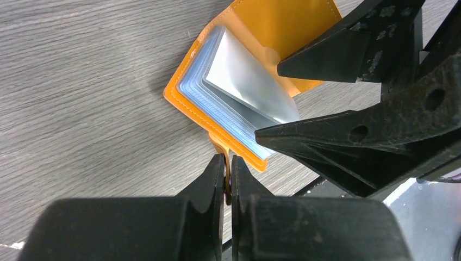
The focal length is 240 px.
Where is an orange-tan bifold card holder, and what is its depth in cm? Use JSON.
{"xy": [226, 89], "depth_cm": 16.0}
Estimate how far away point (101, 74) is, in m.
0.158
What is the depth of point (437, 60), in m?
0.103
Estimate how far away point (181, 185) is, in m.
0.201
